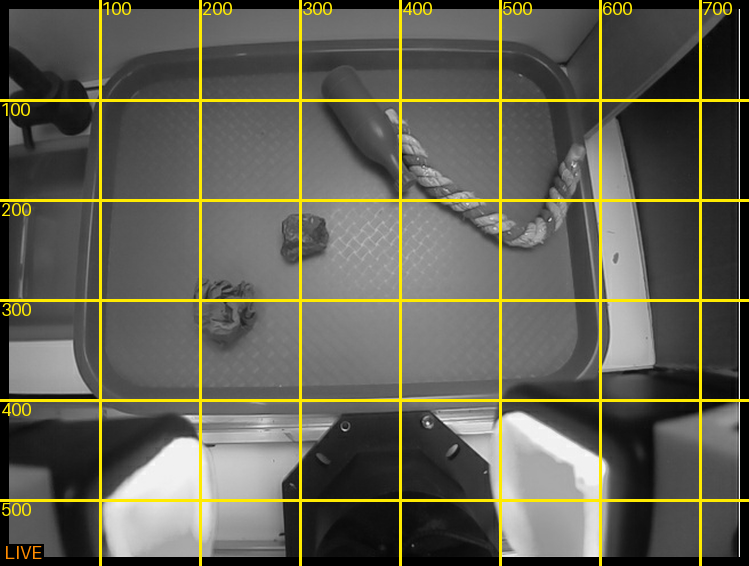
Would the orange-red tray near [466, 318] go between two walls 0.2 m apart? No
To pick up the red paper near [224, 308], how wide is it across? About 0.044 m across.
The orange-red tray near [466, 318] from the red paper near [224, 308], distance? About 0.181 m.
